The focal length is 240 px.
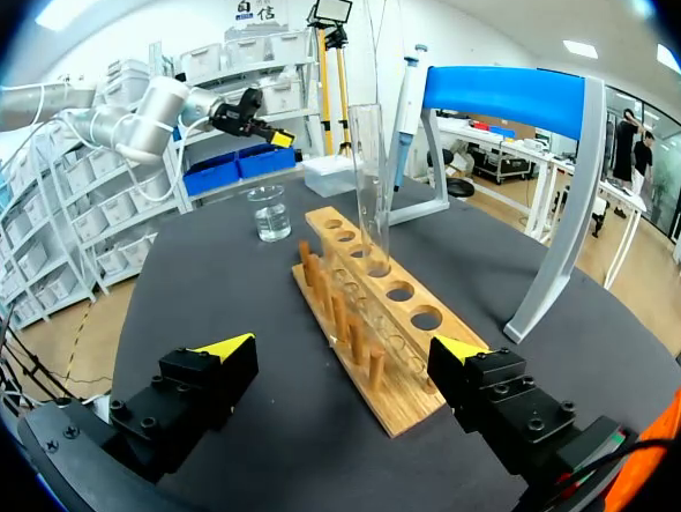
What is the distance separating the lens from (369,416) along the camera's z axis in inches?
6.69

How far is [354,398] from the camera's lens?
187 millimetres

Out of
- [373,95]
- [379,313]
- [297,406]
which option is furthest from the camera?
[373,95]

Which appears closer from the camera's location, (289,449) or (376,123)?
(376,123)

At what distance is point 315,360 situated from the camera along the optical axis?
8.78 inches

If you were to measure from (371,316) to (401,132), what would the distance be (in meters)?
0.246

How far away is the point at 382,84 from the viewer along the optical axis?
2122 mm

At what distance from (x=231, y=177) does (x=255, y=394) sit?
1.669 m

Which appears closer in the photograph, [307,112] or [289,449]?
[289,449]

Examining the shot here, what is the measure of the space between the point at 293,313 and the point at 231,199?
0.494 meters

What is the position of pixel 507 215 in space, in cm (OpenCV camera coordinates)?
(162.7, -38.9, 195.4)

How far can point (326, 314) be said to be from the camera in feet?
0.816

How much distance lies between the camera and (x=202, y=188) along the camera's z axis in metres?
1.501

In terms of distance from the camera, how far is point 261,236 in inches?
16.20

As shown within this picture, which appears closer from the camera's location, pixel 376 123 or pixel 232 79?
pixel 376 123

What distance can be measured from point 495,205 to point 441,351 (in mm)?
2653

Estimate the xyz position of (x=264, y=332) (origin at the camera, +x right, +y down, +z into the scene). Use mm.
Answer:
(-85, 85, 255)

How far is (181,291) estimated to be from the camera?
0.322 metres

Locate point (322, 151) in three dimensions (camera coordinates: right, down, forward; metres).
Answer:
(-0.166, -0.949, 2.086)

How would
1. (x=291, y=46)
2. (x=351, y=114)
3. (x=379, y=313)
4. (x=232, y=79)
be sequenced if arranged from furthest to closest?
(x=232, y=79)
(x=291, y=46)
(x=379, y=313)
(x=351, y=114)

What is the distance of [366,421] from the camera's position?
0.167m

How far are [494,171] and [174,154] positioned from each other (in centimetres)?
337.3

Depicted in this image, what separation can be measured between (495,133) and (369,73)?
1402 millimetres
